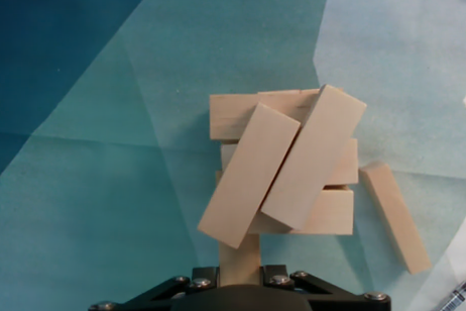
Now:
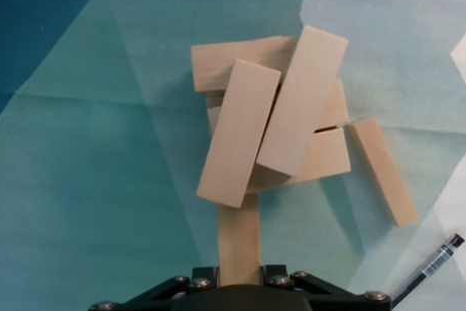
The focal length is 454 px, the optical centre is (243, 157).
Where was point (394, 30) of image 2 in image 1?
[407, 77]
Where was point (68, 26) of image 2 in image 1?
[84, 70]
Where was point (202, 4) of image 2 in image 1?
[216, 49]
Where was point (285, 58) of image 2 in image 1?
[303, 113]
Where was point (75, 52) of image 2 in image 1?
[90, 94]
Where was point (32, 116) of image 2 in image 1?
[47, 157]
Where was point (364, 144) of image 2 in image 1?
[377, 191]
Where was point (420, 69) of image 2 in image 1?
[432, 115]
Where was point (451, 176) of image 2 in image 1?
[463, 221]
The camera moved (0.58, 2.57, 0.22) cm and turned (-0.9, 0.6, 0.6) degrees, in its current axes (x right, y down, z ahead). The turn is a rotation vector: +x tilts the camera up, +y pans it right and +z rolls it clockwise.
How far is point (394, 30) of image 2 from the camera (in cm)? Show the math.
Same point in image 1: (407, 77)
Lens distortion: small
With the camera's turn undone = (407, 77) rotated by (0.9, -0.6, -0.6) degrees = (401, 68)
Parallax in y = 68 - 30 = 38 px
Pixels from centre = 68 - 157 = -89 px
Depth = (focal length × move down - pixels from centre × move ahead) / parallax = (454 × 2.57 - (-89) × 0.22) / 38 = (1166.78 - (-19.58)) / 38 = 1186.36 / 38 = 31.2 cm
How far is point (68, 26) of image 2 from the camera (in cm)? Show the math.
Same point in image 1: (84, 70)
Lens distortion: small
With the camera's turn undone = (84, 70) rotated by (0.9, -0.6, -0.6) degrees = (77, 64)
Parallax in y = 64 - 26 = 38 px
Pixels from centre = 64 - 157 = -93 px
Depth = (focal length × move down - pixels from centre × move ahead) / parallax = (454 × 2.57 - (-93) × 0.22) / 38 = (1166.78 - (-20.46)) / 38 = 1187.24 / 38 = 31.2 cm
